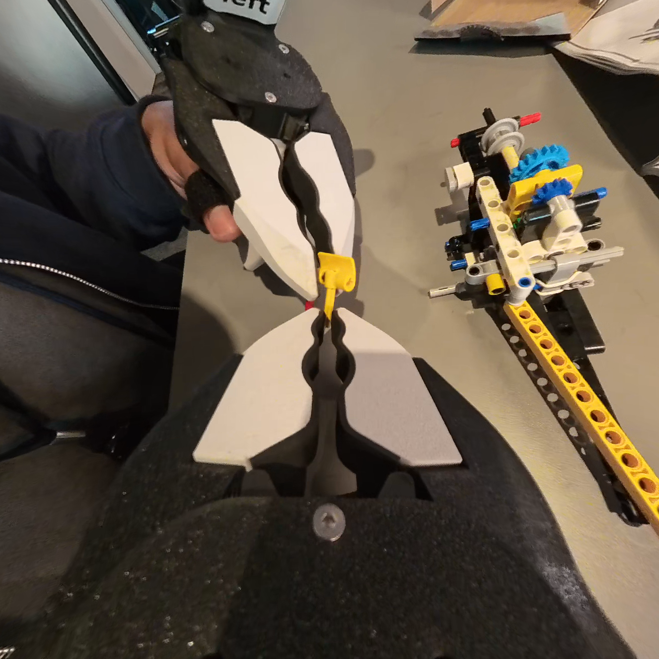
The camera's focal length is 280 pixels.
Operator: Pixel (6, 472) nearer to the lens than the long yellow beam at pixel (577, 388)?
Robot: No.
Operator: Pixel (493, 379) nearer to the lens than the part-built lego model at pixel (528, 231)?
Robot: No.
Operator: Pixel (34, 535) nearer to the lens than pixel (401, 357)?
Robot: No.
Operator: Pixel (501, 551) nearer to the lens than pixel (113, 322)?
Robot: Yes.
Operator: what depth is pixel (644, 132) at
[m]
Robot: 0.169
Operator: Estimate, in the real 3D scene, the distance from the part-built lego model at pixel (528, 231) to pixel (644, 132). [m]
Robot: 0.139
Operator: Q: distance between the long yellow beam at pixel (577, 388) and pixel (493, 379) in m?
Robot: 0.036
